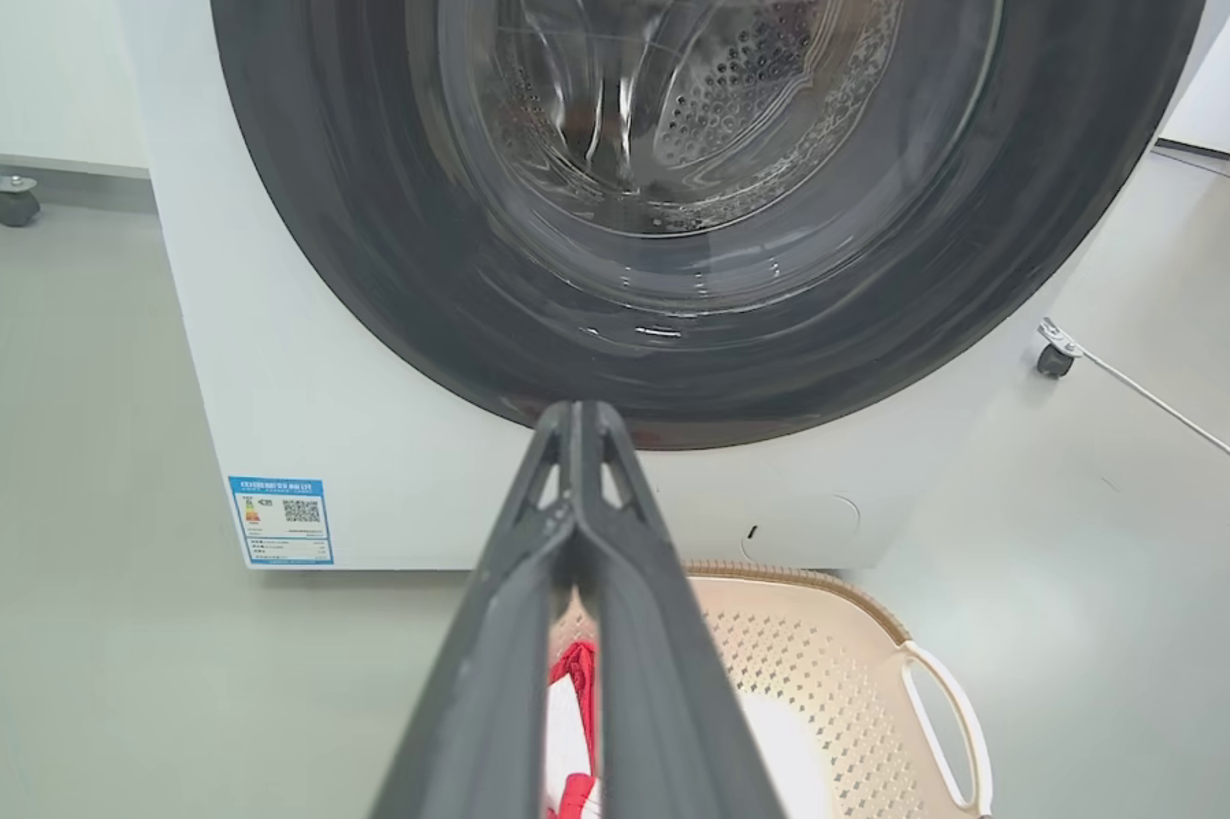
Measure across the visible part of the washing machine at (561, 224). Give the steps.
True span: about 54.4 cm
Edges: (162, 224), (1093, 224)
Apparent span = 1093 - 162 = 931 px
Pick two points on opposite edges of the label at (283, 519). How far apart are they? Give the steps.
True span: about 7.0 cm
Edges: (238, 521), (325, 519)
Apparent span = sqrt((325 - 238)^2 + (521 - 519)^2) = 87 px
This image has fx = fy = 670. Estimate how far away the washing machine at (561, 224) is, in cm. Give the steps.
Depth = focal length * true span / apparent span = 670 * 54.4 / 931 = 39.1 cm
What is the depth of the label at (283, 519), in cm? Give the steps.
Depth = focal length * true span / apparent span = 670 * 7.0 / 87 = 53.9 cm
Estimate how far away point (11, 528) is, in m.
0.594
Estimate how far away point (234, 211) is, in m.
0.360
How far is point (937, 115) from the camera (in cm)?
38.0
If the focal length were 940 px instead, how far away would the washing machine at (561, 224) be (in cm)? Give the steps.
Depth = focal length * true span / apparent span = 940 * 54.4 / 931 = 54.9 cm
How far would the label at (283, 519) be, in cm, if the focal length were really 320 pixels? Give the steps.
Depth = focal length * true span / apparent span = 320 * 7.0 / 87 = 25.7 cm
